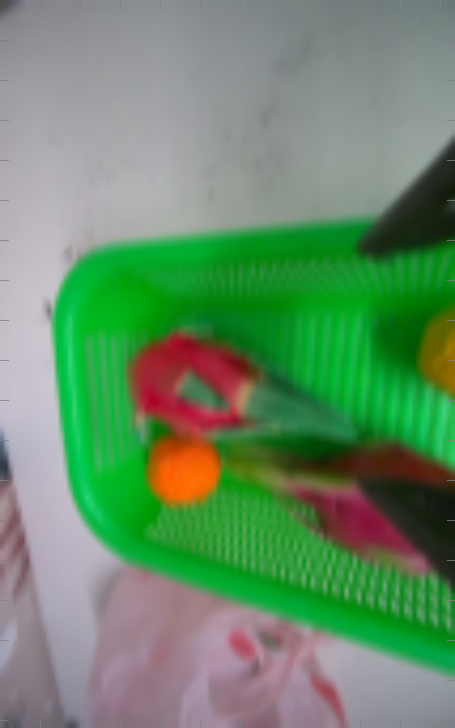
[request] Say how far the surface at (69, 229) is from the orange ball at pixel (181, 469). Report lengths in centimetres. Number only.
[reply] 30.5
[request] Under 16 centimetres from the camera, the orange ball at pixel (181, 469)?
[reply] No
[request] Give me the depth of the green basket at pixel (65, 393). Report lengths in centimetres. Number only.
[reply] 22.5
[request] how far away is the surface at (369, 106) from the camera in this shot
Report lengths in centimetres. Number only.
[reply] 20.2
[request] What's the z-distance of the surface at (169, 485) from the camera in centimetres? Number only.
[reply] 23.4
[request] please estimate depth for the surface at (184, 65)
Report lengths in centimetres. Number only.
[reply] 23.9
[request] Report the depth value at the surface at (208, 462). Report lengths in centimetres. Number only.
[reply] 24.4
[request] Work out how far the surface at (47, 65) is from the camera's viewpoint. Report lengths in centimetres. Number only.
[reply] 28.3
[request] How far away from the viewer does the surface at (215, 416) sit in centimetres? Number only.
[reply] 19.6
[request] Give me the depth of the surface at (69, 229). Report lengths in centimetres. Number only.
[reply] 31.0
